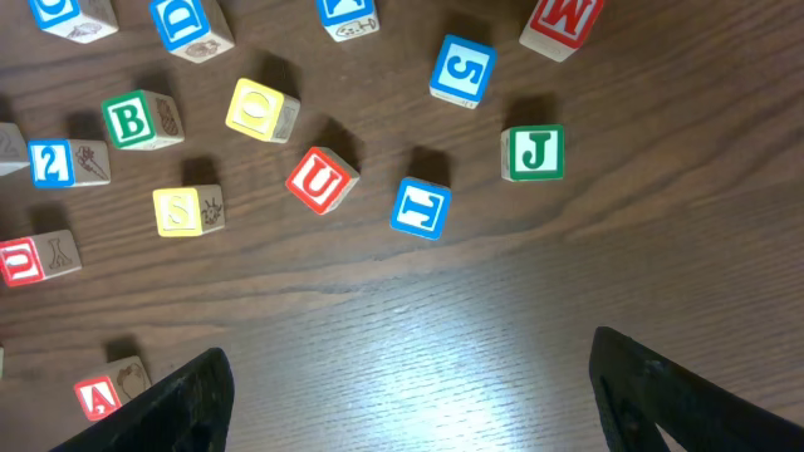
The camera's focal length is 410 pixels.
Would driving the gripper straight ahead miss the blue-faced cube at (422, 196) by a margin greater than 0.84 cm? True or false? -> True
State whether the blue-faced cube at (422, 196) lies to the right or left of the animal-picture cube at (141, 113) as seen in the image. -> right
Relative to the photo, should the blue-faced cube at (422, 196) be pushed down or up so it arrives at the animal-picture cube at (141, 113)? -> up
